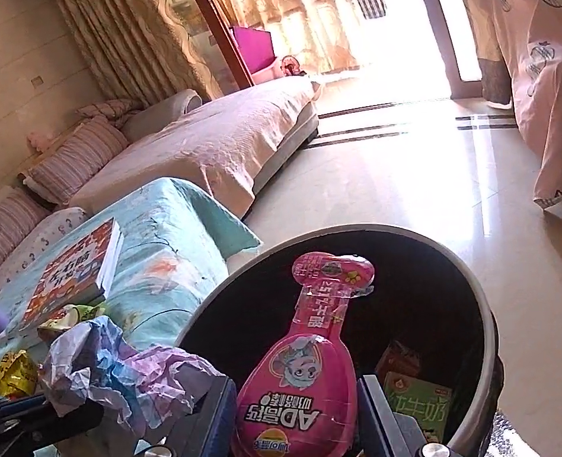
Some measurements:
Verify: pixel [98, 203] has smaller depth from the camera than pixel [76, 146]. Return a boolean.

True

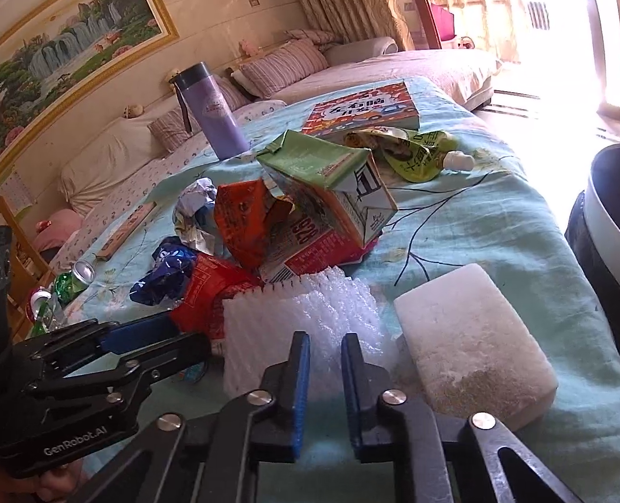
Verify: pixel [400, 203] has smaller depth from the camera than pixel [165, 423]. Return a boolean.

False

